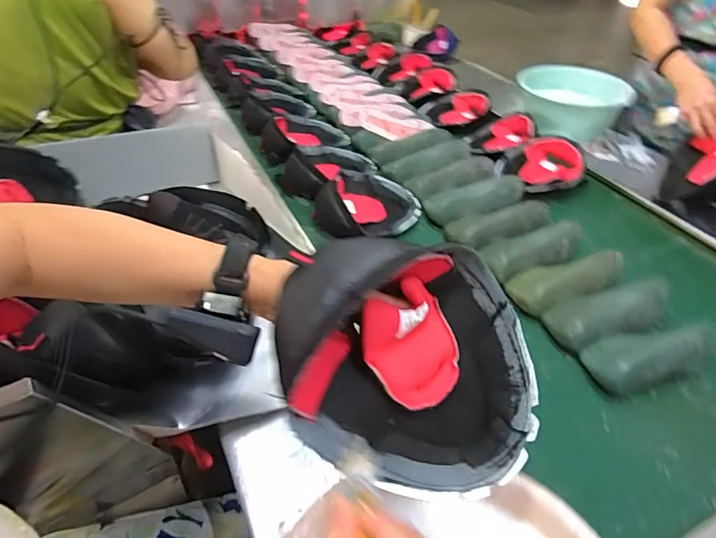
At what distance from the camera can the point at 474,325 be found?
40.0 centimetres

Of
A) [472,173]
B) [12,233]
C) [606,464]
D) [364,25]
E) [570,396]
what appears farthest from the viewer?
[364,25]

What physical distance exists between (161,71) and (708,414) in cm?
125.3

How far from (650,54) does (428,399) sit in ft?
4.058

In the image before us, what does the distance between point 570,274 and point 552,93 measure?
34.41 inches

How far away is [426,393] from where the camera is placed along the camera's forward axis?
37.3 cm

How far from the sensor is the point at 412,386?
371 mm

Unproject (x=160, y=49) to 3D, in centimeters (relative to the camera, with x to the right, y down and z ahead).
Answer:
(-43.0, -47.8, 101.5)

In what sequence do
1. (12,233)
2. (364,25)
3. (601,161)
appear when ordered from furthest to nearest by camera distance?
(364,25) > (601,161) > (12,233)

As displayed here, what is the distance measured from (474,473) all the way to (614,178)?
3.627 feet

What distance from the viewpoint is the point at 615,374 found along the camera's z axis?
2.316ft

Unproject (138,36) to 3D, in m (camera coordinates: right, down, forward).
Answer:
(-0.457, -0.486, 0.973)

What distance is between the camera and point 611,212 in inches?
43.56

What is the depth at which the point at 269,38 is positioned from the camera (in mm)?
1980

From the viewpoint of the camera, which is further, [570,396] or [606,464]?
[570,396]

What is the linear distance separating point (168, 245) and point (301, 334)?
143mm

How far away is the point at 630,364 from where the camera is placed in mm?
706

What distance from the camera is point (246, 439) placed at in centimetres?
60.0

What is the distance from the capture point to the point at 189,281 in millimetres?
380

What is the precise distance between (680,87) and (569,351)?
80.6 cm

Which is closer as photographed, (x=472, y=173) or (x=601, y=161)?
(x=472, y=173)

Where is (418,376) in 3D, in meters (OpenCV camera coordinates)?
(0.049, 0.086, 0.375)

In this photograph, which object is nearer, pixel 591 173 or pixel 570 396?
pixel 570 396
